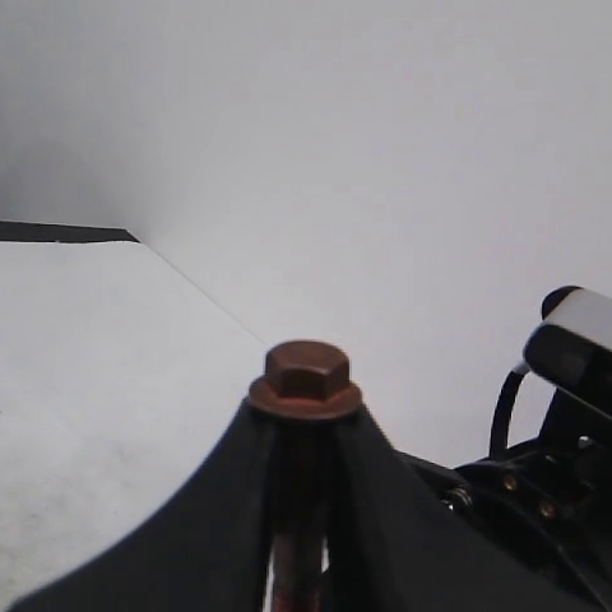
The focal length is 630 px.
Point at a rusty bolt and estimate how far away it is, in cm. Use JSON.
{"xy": [306, 385], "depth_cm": 10.5}
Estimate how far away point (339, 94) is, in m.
0.72
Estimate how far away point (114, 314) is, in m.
0.68
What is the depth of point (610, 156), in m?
0.60
